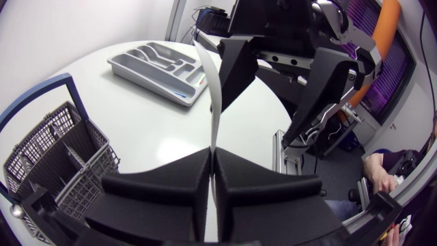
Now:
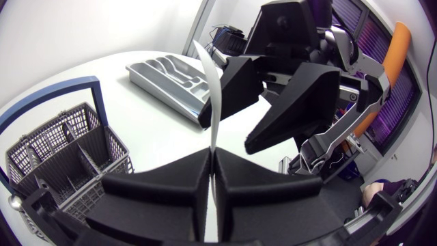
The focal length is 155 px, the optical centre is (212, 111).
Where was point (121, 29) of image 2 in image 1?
[100, 24]
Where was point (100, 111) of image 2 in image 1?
[78, 106]
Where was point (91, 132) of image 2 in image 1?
[74, 128]
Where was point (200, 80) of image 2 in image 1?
[183, 62]
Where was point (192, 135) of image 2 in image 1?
[180, 118]
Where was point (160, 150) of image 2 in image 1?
[147, 137]
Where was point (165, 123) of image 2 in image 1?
[151, 109]
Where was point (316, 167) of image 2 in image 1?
[310, 138]
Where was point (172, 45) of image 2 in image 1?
[153, 32]
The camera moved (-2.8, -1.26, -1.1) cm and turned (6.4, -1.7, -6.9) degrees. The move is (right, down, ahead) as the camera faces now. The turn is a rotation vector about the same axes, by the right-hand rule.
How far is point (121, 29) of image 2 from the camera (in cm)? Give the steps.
Same point in image 1: (100, 24)
Lens distortion: too large to triangulate
Estimated depth ~ 60.3 cm
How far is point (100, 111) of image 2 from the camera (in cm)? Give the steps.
Same point in image 1: (78, 106)
Lens distortion: too large to triangulate
Estimated depth ~ 18.5 cm
